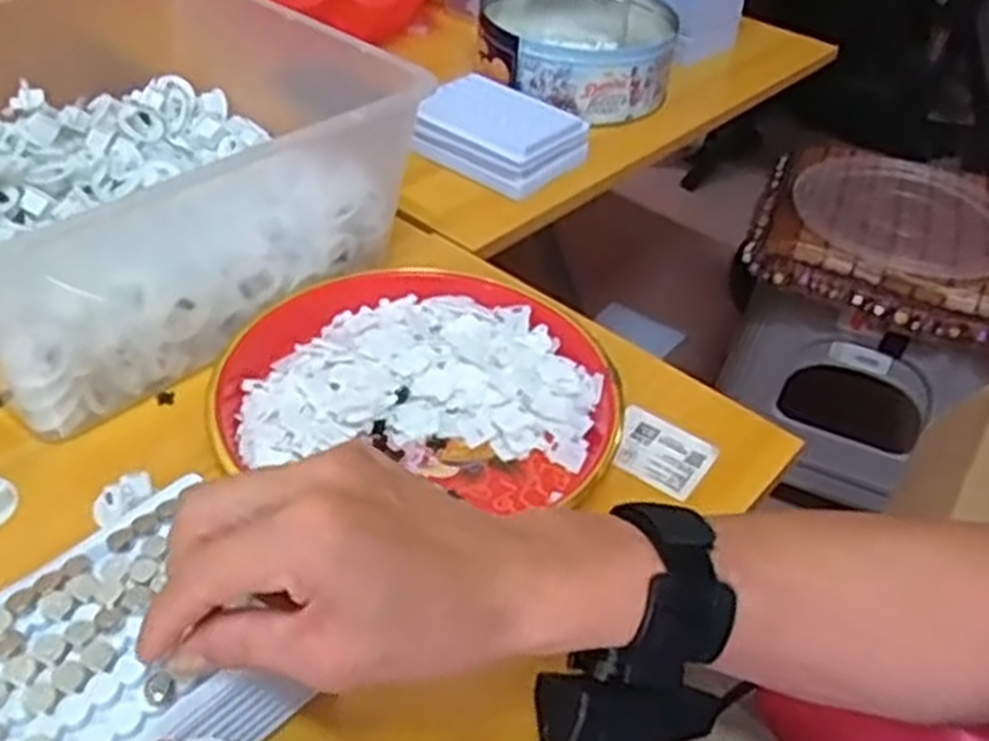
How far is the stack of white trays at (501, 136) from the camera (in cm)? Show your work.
Endpoints: (421, 101), (571, 170)
Actual span: about 13.7 cm
Apparent span = sqrt((571 - 421)^2 + (170 - 101)^2) = 165 px
Focal length: about 960 px
Depth = focal length * actual span / apparent span = 960 * 13.7 / 165 = 79.7 cm
